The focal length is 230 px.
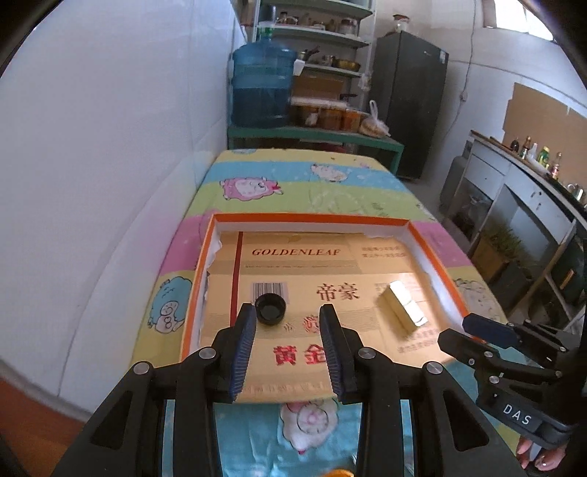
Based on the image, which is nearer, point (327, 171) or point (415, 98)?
point (327, 171)

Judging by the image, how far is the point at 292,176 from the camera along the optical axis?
19.11 inches

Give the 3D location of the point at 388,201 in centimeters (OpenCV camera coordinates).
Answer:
(21.2, -10.7, 44.5)

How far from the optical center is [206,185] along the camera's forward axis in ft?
1.432

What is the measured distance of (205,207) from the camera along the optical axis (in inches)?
14.49

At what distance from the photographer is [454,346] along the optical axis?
126mm

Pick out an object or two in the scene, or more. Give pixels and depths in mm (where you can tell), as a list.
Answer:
- white wall (110,154): 142 mm
- green-framed bench (316,136): 868 mm
- large blue plastic water jug (262,88)

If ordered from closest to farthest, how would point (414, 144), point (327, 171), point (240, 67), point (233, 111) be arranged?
1. point (327, 171)
2. point (240, 67)
3. point (233, 111)
4. point (414, 144)

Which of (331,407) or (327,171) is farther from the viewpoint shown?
(327,171)

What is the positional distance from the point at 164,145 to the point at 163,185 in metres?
0.059

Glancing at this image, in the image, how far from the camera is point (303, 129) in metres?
0.869

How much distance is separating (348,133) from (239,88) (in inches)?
20.50

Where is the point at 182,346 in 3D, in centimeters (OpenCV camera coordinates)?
(-8.5, 7.5, 15.4)

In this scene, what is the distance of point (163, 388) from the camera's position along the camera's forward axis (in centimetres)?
6.0

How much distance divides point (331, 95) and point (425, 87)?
1.329 meters

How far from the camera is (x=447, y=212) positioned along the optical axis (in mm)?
1322

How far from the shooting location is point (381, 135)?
0.919 metres

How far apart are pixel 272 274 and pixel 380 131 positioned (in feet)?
3.225
